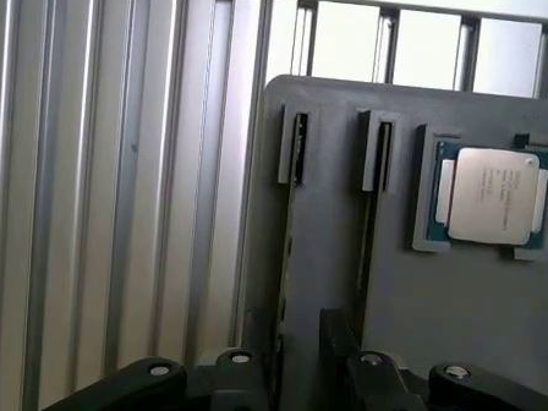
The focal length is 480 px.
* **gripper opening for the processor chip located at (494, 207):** 3.9 cm.
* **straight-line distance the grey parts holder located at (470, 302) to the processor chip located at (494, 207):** 5.0 cm.
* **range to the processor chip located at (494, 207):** 21.5 cm.
